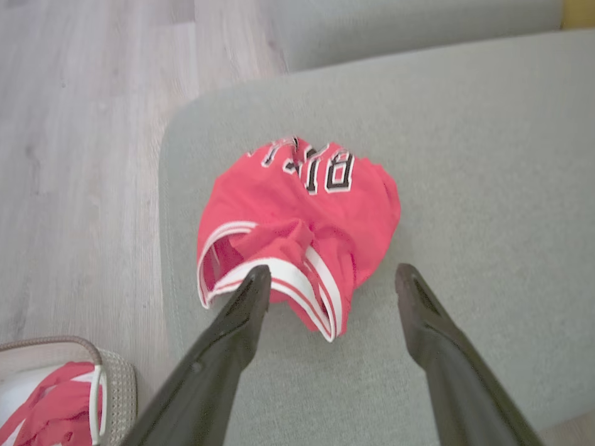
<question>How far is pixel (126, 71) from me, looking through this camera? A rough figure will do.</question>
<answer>Approximately 107 centimetres</answer>
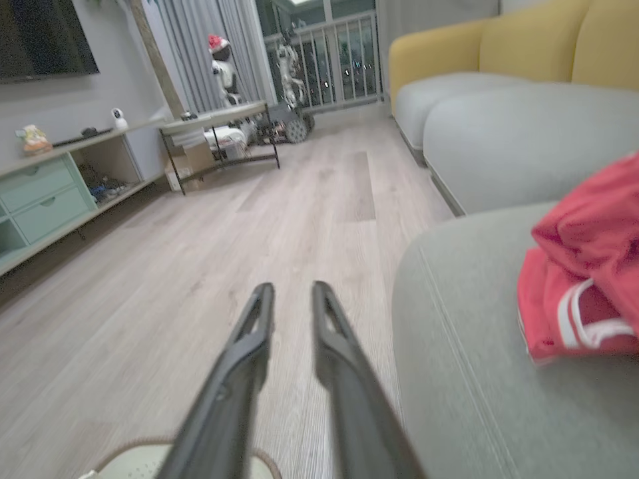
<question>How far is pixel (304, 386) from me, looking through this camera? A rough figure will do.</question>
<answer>Approximately 72 centimetres</answer>
